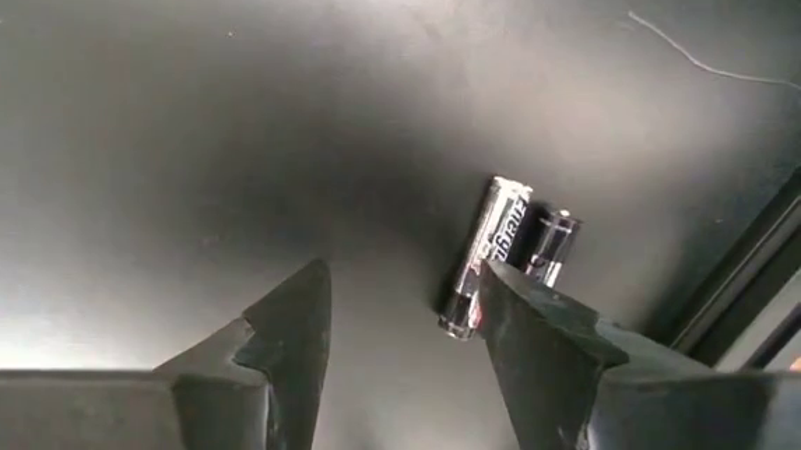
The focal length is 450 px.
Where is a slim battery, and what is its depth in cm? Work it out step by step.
Pixel: (503, 208)
Opposite edges: (456, 336), (514, 182)
Apparent span = √((514 - 456)² + (336 - 182)²) = 165 px
Actual span ≈ 4.7 cm
Distance = focal length × actual span / apparent span = 450 × 4.7 / 165 = 12.8 cm
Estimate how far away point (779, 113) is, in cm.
12.8
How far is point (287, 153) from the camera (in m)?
0.117
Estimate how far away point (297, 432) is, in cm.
7.3
